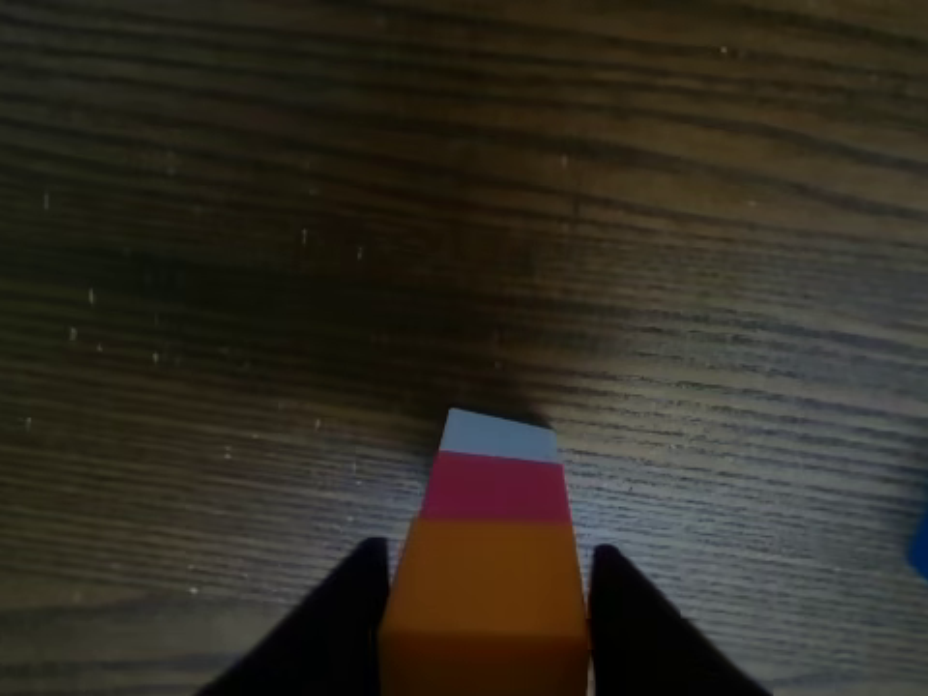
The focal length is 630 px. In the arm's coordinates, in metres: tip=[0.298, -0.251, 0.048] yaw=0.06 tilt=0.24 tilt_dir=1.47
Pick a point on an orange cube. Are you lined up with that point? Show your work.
Orange cube: at (480, 629)
Where the gripper would land: (482, 581)
Offset right in the image: about -0.001 m
Offset up in the image: about 0.006 m (as if seen from straight overhead; perspective puts the point's pixel below the landing spot)
Image right, in the arm's axes = (cos(yaw), sin(yaw)) = (cos(0.06), sin(0.06)) = (0.998, 0.060)
Image up, in the arm's axes = (-sin(yaw), cos(yaw)) = (-0.060, 0.998)
Move = offset right * image right + offset up * image up = -0.001 * (0.998, 0.060) + 0.006 * (-0.060, 0.998) = (-0.001, 0.006) m
New position = tip + move = (0.298, -0.251) + (-0.001, 0.006) = (0.297, -0.245) m
Length of the move = sqrt((-0.001)^2 + 0.006^2) = 0.006 m
Lined up (within 0.02 m)? 0.006 < 0.02, so yes
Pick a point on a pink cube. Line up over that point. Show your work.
Pink cube: at (495, 490)
Where the gripper would land: (482, 581)
Offset right in the image: about 0.001 m
Offset up in the image: about 0.008 m
Image right, in the arm's axes = (cos(yaw), sin(yaw)) = (cos(0.06), sin(0.06)) = (0.998, 0.060)
Image up, in the arm's axes = (-sin(yaw), cos(yaw)) = (-0.060, 0.998)
Move = offset right * image right + offset up * image up = 0.001 * (0.998, 0.060) + 0.008 * (-0.060, 0.998) = (0.001, 0.008) m
New position = tip + move = (0.298, -0.251) + (0.001, 0.008) = (0.299, -0.243) m
Length of the move = sqrt(0.001^2 + 0.008^2) = 0.008 m
Already lined up (within 0.02 m)? 0.008 < 0.02, so yes
